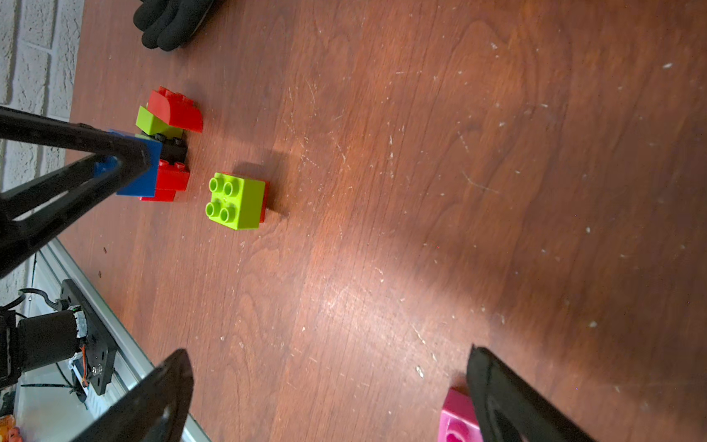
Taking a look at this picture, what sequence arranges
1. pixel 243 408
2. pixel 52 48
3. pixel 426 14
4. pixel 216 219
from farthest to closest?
pixel 52 48
pixel 243 408
pixel 216 219
pixel 426 14

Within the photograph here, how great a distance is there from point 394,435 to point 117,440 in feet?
0.482

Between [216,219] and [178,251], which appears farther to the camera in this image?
[178,251]

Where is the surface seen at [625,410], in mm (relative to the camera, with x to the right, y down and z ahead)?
(107, 70, 124)

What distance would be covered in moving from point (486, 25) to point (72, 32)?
74.2 cm

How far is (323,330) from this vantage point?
189mm

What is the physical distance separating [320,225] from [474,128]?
0.346ft

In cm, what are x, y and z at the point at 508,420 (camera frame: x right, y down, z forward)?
(4.2, 5.0, 8.2)

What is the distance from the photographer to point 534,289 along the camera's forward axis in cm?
13.5

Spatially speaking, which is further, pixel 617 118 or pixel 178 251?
pixel 178 251

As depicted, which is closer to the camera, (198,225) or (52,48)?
(198,225)

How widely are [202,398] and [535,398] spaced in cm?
27.9

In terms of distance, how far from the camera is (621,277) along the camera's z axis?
0.122 m

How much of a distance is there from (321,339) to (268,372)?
2.37 inches

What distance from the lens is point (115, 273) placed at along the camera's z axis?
343 mm

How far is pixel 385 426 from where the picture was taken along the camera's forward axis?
0.559ft

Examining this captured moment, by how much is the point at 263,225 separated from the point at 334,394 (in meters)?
0.120

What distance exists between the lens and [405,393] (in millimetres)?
164

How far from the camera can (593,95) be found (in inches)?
4.85

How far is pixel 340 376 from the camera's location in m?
0.184

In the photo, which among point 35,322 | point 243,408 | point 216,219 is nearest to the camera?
point 216,219

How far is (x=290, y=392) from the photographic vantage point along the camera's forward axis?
0.204 meters

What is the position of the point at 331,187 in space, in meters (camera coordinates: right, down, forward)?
(-0.016, -0.021, 0.184)
